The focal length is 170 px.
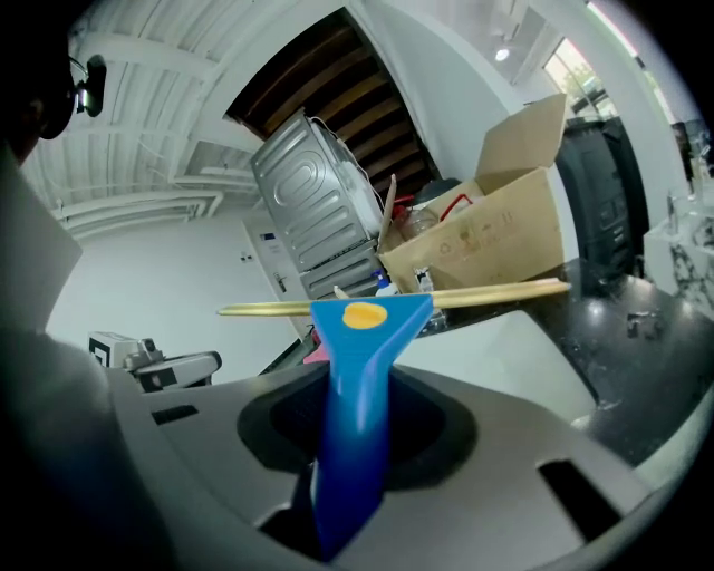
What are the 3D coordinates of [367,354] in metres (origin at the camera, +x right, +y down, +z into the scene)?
(0.006, 0.041, 0.091)

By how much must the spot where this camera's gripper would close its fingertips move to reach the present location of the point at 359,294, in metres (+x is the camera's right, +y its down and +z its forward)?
(0.019, 0.020, 0.768)

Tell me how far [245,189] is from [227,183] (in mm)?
502

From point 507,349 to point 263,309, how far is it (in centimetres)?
40.0

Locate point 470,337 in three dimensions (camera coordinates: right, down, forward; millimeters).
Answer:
(258, 129, 333)

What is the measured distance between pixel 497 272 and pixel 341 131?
72.22 inches

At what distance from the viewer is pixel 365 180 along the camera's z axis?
92.9 cm

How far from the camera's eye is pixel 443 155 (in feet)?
4.57

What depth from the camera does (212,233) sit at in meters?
1.78

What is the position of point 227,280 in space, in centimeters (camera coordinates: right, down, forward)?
(-165.1, -0.8, 181.7)

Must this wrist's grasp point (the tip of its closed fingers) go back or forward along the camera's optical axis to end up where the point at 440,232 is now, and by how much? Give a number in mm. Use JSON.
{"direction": "forward", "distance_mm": 296}

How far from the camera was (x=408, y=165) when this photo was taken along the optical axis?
1.82 meters

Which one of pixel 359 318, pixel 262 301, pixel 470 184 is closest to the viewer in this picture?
pixel 359 318

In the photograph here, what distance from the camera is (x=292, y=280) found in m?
2.78

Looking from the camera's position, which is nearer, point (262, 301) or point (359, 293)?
point (359, 293)

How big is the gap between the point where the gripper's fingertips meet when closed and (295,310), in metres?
0.07

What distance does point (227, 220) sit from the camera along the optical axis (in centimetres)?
200.8

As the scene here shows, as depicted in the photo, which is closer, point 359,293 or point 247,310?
point 247,310

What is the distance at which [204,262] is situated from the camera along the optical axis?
5.310ft

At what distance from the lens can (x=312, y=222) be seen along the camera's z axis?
82.5 centimetres

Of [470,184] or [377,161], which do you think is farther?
[377,161]

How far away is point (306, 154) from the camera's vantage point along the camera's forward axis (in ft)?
2.37

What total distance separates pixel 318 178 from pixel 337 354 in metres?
0.87

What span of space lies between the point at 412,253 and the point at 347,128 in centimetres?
168.1

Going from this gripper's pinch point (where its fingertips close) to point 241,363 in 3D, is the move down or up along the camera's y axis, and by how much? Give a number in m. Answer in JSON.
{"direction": "down", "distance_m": 0.905}

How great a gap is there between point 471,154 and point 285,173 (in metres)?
1.20

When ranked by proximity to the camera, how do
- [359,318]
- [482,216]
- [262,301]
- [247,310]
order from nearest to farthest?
[359,318]
[247,310]
[482,216]
[262,301]
